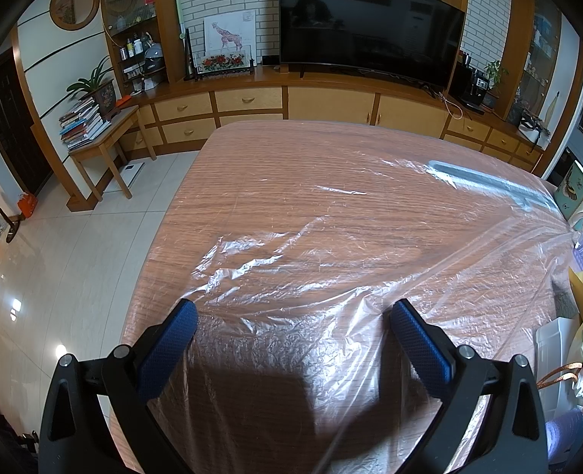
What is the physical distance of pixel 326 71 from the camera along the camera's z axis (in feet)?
4.303

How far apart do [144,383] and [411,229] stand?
16.9 centimetres

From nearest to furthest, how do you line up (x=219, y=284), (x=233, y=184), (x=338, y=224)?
(x=219, y=284) → (x=338, y=224) → (x=233, y=184)

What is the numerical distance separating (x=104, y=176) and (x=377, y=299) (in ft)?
6.717

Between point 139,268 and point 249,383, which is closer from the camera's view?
point 249,383

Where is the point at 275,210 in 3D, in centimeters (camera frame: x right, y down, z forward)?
(-1.0, -1.8, 15.7)

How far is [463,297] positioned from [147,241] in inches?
52.39

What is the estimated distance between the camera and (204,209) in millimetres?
159

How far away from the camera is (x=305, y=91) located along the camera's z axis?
124.5 centimetres

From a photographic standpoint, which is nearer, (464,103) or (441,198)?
(441,198)

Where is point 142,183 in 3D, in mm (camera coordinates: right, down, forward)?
(-1066, -387, 1401)

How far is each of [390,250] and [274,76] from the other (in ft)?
5.041

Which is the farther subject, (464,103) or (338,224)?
(464,103)

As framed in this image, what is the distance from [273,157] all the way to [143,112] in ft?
5.718

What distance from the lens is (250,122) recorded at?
23.4cm

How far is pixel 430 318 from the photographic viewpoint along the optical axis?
110 millimetres

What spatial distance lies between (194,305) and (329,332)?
6.9 cm

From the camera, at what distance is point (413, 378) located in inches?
3.60

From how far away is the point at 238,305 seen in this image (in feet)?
0.388

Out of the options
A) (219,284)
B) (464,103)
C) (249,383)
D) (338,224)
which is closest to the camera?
(249,383)

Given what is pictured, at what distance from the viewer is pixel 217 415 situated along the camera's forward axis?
8.3 cm

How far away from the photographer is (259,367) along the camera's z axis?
9.9 centimetres

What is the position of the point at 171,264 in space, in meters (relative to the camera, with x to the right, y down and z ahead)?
(-0.075, 0.017, 0.133)
